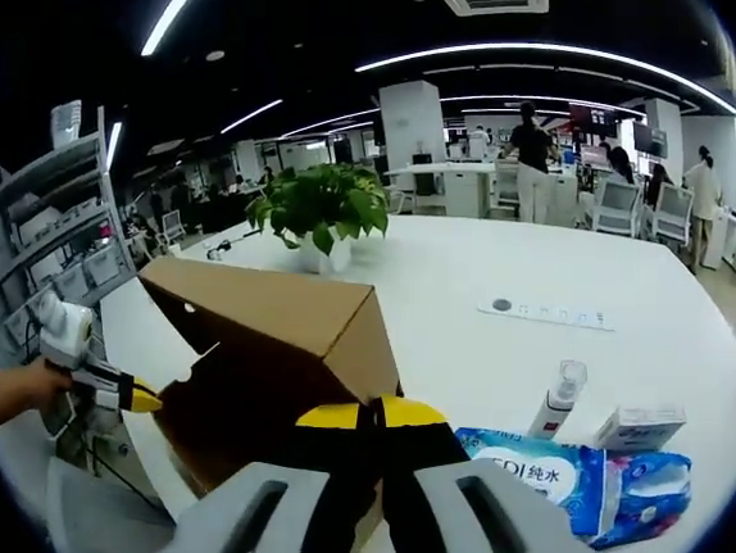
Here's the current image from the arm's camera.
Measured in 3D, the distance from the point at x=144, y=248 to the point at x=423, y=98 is 6.26m.
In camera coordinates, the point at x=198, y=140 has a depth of 4.87m.
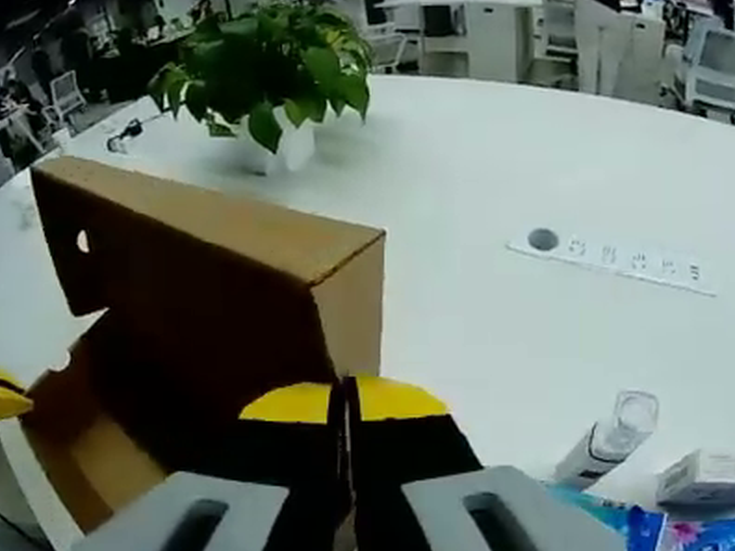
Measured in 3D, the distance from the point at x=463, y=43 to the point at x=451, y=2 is 1.54m.
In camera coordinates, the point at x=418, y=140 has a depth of 0.68m.
